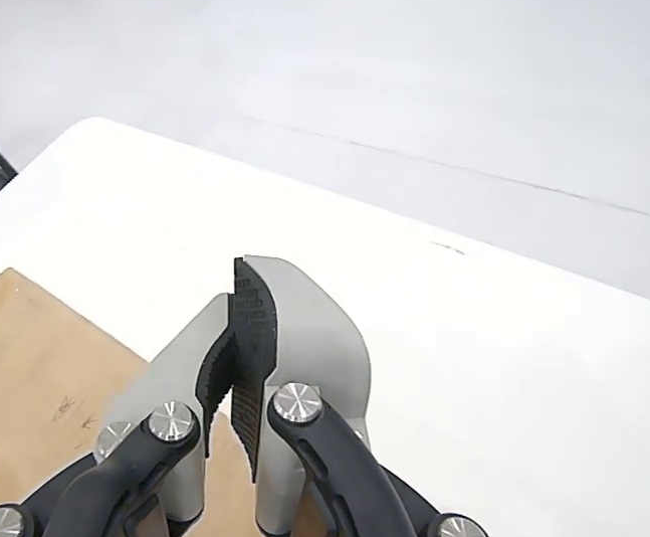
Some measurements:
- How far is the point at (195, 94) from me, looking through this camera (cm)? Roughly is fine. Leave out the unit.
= 186
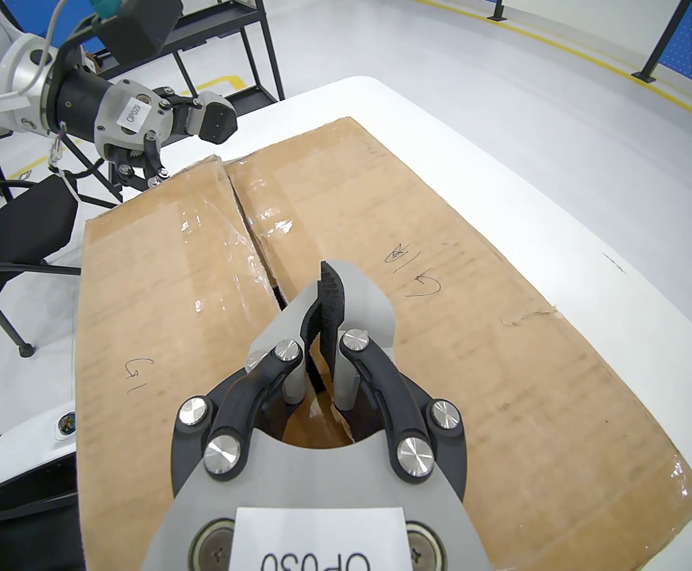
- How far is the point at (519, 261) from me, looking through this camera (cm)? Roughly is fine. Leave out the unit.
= 31
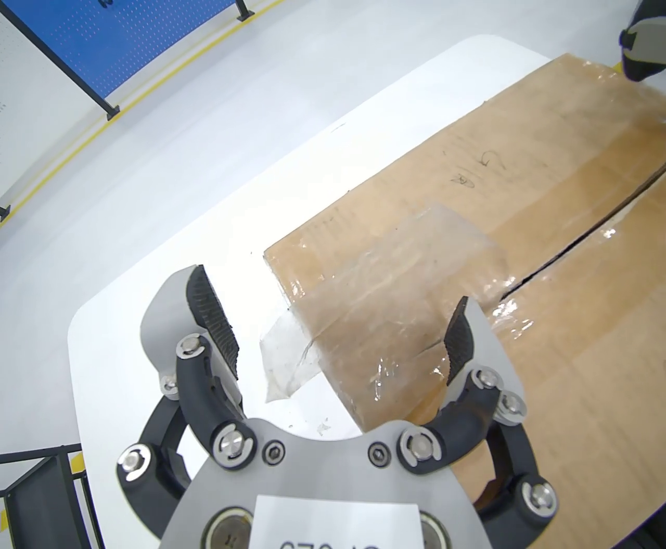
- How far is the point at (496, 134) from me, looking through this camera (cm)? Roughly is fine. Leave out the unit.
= 17
